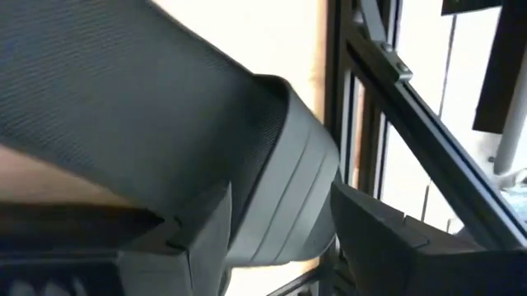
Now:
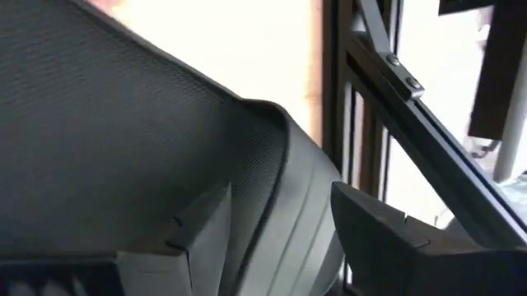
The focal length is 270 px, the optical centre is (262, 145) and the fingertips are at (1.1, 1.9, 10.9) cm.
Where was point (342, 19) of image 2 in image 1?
[343, 12]
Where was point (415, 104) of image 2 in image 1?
[404, 86]
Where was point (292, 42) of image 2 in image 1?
[300, 31]
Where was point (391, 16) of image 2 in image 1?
[390, 13]
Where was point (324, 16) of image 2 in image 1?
[328, 10]
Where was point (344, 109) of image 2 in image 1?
[344, 92]
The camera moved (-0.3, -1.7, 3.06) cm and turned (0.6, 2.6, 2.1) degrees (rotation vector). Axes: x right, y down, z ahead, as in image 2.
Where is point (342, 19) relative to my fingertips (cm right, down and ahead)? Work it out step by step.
Same point in image 1: (343, 12)
Lens distortion: small
Without the rotation = (343, 12) rotated by (-0.6, -2.6, -2.1) degrees = (325, 14)
Shift in x = 325 - 342 = -17 px
Pixels from centre = 325 - 262 = 63 px
Depth = (focal length × move right - pixels from centre × move ahead) / shift = (270 × (-0.3) - 63 × 3.06) / (-17) = (-81 - 192.78) / (-17) = -273.78 / (-17) = 16.1 cm
Right of the camera = (x - centre x) × depth / focal length = (342 - 262) × 16.1 / 270 = 4.8 cm
Down from the camera = (y - centre y) × depth / focal length = (19 - 145) × 16.1 / 270 = -7.5 cm
From the fingertips = (right, down, depth) - fingertips = (4.8, -7.5, 16.1) - (1.1, 1.9, 10.9) = (3.7, -9.4, 5.2) cm
Between the fingers? no
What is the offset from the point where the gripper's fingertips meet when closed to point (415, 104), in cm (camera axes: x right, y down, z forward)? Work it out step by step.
Same point in image 1: (404, 86)
Lens distortion: small
Without the rotation = (404, 86) rotated by (-0.6, -2.6, -2.1) degrees = (386, 85)
Shift in x = 386 - 415 = -29 px
Pixels from centre = 386 - 262 = 124 px
Depth = (focal length × move right - pixels from centre × move ahead) / shift = (270 × (-0.3) - 124 × 3.06) / (-29) = (-81 - 379.44) / (-29) = -460.44 / (-29) = 15.9 cm
Right of the camera = (x - centre x) × depth / focal length = (415 - 262) × 15.9 / 270 = 9.0 cm
Down from the camera = (y - centre y) × depth / focal length = (104 - 145) × 15.9 / 270 = -2.4 cm
From the fingertips = (right, down, depth) - fingertips = (9.0, -2.4, 15.9) - (1.1, 1.9, 10.9) = (7.9, -4.3, 5.0) cm
Between the fingers? no
